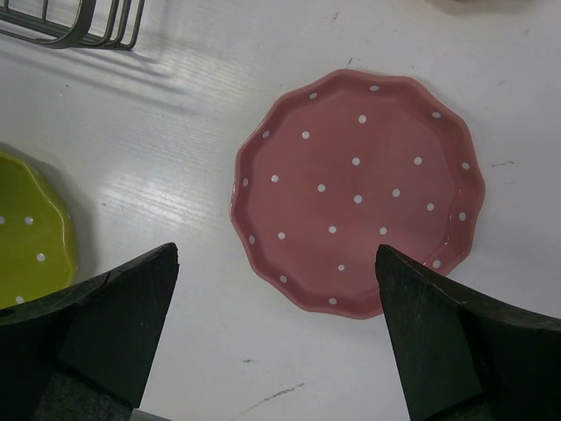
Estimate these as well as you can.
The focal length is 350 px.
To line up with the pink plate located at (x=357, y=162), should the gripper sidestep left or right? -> right
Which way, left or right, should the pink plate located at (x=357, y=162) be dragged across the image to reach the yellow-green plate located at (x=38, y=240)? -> left
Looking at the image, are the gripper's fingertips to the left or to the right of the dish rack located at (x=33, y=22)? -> right
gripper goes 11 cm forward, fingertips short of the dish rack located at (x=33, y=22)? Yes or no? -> yes
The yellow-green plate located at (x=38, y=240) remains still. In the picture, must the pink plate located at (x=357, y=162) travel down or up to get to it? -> down
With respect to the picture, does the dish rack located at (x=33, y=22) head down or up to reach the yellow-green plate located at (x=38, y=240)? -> down
